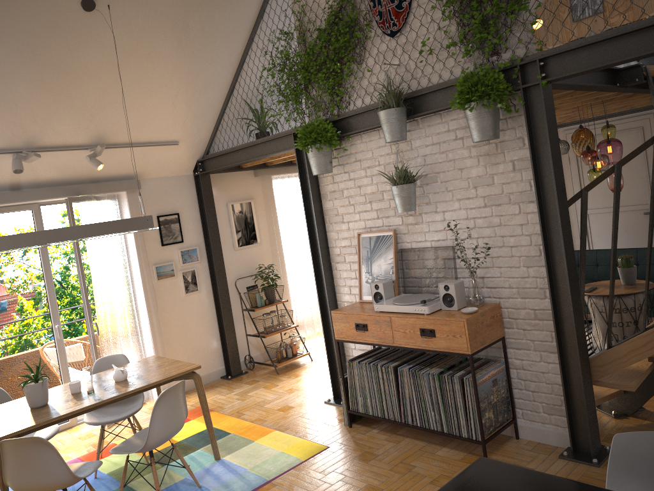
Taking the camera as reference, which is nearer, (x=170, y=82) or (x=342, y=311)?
(x=342, y=311)

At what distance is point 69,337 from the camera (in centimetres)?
5053

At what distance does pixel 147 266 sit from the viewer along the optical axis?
5.99m

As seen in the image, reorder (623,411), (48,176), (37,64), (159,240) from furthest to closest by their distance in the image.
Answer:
(159,240) > (48,176) > (37,64) > (623,411)

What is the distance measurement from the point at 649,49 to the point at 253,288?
4867mm

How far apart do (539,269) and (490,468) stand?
2.12m

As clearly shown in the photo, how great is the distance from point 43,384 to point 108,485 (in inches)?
37.4

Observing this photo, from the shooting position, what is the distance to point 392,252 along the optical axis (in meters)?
4.50

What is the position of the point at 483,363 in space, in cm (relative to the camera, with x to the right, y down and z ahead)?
(109, 99, 395)

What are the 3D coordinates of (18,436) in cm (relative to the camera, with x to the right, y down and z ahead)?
(-194, 135, 356)

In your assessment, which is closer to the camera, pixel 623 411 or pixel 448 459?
pixel 448 459

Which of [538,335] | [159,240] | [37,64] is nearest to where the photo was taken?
[538,335]

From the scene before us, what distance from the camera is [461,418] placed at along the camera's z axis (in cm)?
376

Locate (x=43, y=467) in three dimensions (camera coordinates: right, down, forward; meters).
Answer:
(-1.59, 1.38, 3.17)

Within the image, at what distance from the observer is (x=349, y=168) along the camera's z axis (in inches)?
189

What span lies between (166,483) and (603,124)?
695 cm

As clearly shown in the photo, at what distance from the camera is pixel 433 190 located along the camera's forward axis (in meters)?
4.21

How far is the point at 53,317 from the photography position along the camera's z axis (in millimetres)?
5583

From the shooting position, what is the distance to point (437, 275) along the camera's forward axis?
168 inches

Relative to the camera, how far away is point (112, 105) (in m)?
5.15

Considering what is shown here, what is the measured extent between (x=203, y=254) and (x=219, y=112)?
5.39 feet

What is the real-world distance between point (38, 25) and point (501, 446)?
451 centimetres

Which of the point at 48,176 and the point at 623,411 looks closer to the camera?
the point at 623,411
